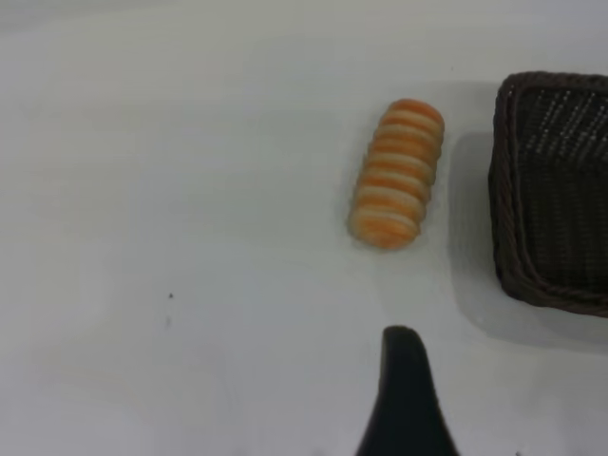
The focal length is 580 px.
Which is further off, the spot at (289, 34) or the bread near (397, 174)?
spot at (289, 34)
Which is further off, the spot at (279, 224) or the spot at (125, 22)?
spot at (125, 22)
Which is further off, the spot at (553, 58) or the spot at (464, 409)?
spot at (553, 58)
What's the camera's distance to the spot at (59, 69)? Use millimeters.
566
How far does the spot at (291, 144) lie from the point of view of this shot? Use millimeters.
549
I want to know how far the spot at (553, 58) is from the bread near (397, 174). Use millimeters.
247
